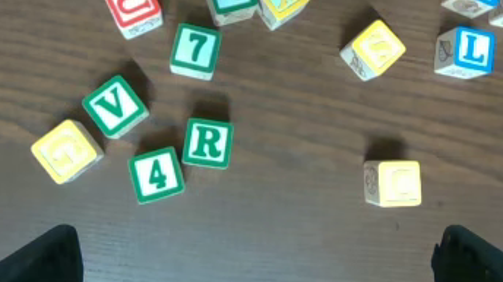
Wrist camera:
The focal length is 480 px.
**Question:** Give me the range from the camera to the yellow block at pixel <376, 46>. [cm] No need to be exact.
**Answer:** approximately 34 centimetres

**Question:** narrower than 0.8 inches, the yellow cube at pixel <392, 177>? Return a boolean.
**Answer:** false

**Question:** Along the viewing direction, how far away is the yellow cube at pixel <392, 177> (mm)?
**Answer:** approximately 324 millimetres

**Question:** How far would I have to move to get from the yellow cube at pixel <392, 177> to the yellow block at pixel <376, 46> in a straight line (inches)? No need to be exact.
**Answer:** approximately 4 inches

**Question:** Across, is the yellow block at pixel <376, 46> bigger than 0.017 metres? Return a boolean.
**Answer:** true

